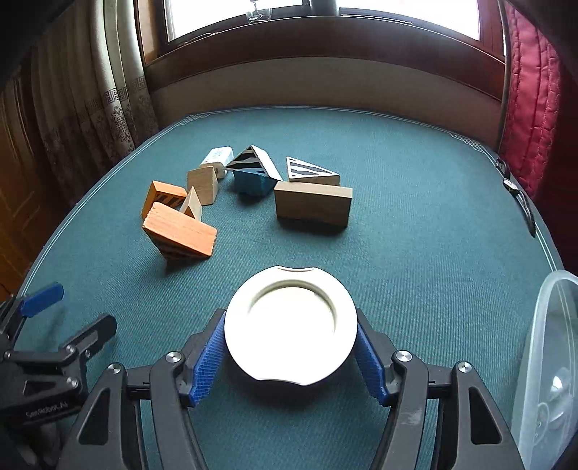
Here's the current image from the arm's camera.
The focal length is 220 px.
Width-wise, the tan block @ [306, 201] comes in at twenty-nine millimetres.
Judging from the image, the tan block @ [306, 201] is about fifty-eight millimetres long.
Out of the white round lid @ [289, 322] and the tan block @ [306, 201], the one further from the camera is the tan block.
